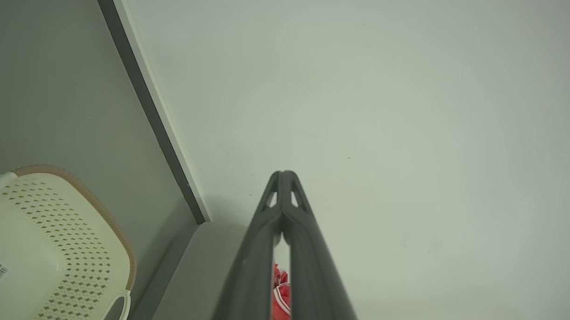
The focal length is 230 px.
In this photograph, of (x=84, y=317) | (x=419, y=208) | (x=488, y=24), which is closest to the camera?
(x=84, y=317)

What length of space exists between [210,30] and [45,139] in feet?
1.35

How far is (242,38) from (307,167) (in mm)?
402

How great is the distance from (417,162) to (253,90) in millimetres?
529

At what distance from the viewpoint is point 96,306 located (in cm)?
39.3

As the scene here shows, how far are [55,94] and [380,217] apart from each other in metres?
0.96

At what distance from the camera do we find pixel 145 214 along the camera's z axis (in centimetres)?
65.8

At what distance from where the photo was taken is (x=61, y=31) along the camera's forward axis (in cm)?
44.4

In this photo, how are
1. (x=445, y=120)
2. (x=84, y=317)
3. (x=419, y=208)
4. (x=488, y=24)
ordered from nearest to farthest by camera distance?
(x=84, y=317) < (x=488, y=24) < (x=445, y=120) < (x=419, y=208)

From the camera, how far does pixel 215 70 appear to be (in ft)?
1.92

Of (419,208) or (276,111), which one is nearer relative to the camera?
(276,111)

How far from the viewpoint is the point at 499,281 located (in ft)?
2.82

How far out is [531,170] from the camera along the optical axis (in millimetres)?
637

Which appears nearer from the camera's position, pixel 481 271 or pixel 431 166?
pixel 431 166

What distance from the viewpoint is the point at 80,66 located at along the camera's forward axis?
48.4 centimetres

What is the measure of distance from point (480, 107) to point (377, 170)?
0.31 m

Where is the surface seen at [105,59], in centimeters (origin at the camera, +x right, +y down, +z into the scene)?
(-44.8, -25.5, 55.1)

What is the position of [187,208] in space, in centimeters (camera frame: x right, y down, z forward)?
(-37.5, 19.0, 86.0)

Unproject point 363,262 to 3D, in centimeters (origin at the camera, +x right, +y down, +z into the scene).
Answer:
(34.1, 44.5, 95.2)

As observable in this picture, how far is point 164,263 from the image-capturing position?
0.70 m

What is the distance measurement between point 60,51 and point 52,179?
1.062 feet

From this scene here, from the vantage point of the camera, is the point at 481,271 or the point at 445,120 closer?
the point at 445,120

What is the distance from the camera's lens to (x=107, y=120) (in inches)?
21.69
